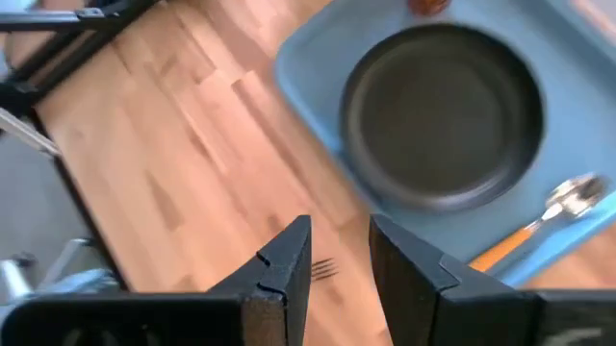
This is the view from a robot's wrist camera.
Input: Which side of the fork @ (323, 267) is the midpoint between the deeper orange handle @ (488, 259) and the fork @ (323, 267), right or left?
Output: Right
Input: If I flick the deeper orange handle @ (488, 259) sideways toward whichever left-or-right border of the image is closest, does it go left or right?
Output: Right
